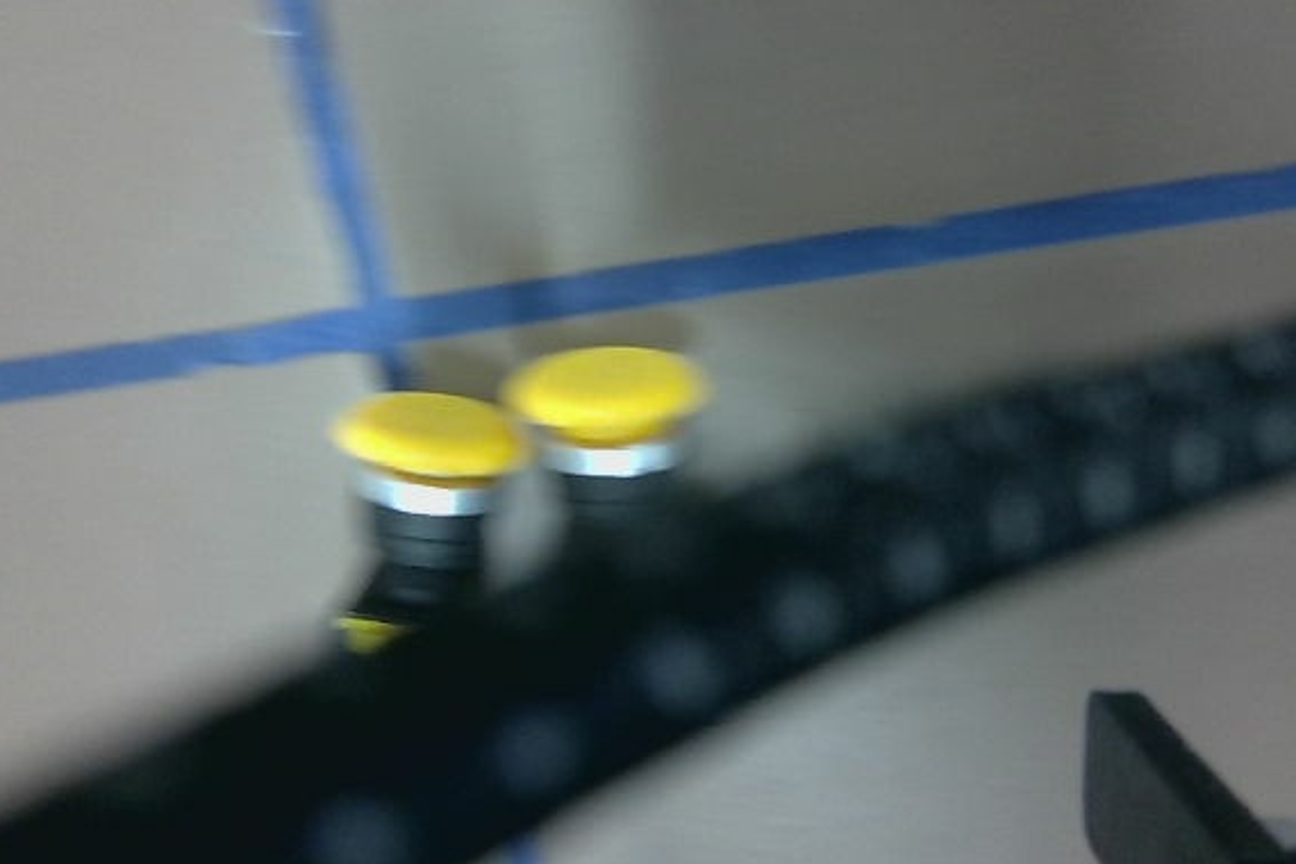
**I'd like the distance from the camera to the yellow button @ (603, 396). Measure in meters. Leave out the unit.**
0.233

**Could you tell me whether the yellow button @ (603, 396) would fit into a gap 0.04 m wide?**
Yes

